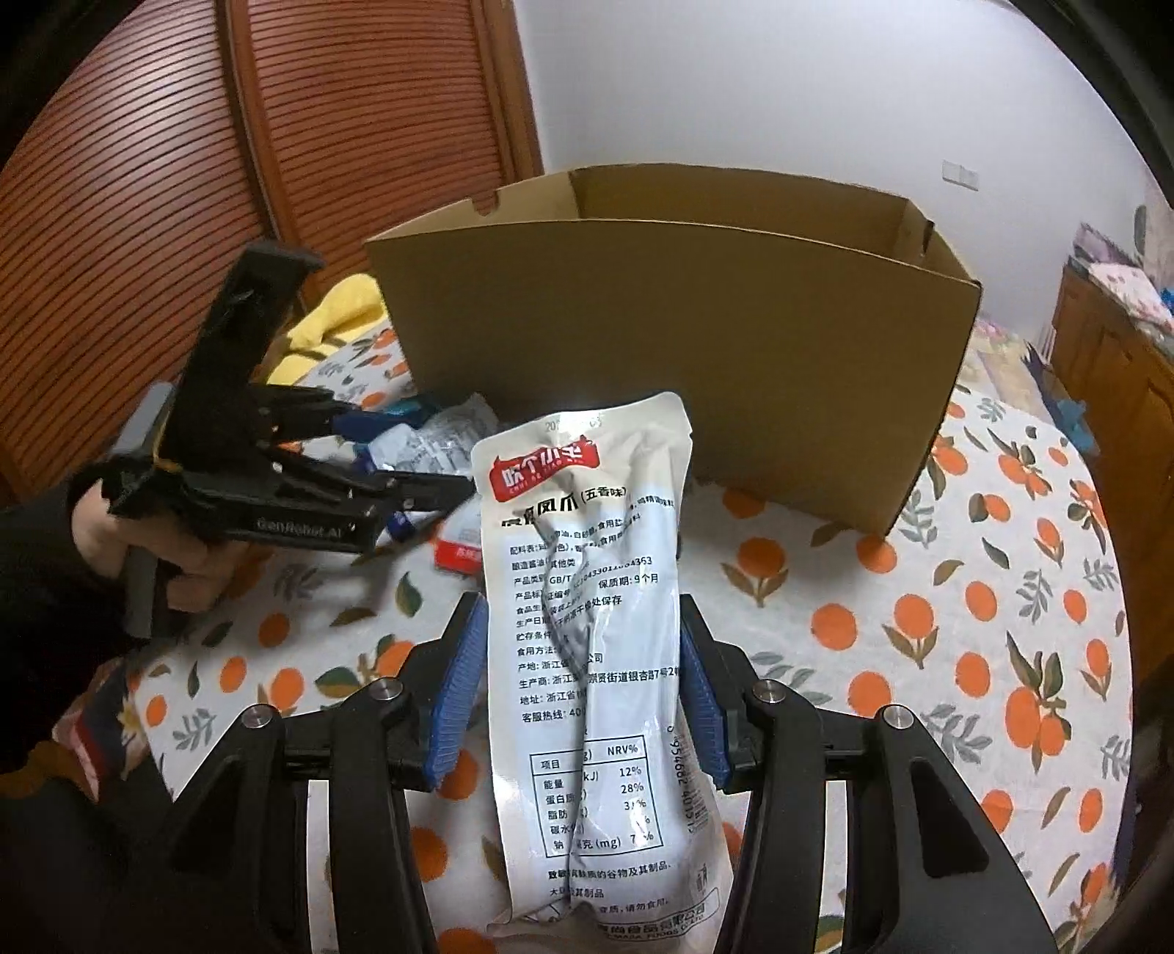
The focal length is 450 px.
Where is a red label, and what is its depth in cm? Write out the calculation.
Location: (515, 475)
Edges: (491, 483), (596, 448)
Size in pixels = sqrt((596 - 491)^2 + (483 - 448)^2) = 111 px
Real size ≈ 3.7 cm
Depth = focal length * real size / size in pixels = 450 * 3.7 / 111 = 15.0 cm
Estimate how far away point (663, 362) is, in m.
0.18
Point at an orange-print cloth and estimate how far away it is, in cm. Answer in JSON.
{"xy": [947, 588], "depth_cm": 14.5}
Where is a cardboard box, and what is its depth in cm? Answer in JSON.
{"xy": [805, 312], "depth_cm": 12.8}
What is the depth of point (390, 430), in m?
0.24
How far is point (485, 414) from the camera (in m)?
0.25
